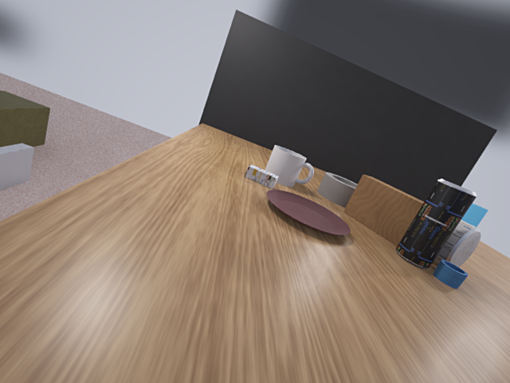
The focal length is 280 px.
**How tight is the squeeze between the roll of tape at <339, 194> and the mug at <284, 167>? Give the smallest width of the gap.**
2.2 in

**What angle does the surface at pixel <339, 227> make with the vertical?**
69°

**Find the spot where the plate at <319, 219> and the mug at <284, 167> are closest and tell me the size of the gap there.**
3.3 in

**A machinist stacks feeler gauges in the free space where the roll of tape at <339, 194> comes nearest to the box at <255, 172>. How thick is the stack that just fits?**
6.0 in

